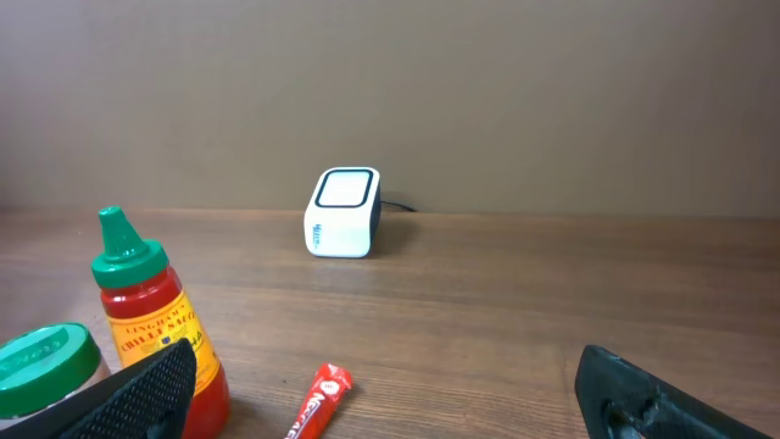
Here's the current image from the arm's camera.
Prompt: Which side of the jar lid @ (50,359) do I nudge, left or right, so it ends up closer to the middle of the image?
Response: left

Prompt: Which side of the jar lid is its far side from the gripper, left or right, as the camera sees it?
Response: left

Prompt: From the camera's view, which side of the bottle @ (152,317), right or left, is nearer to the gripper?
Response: right

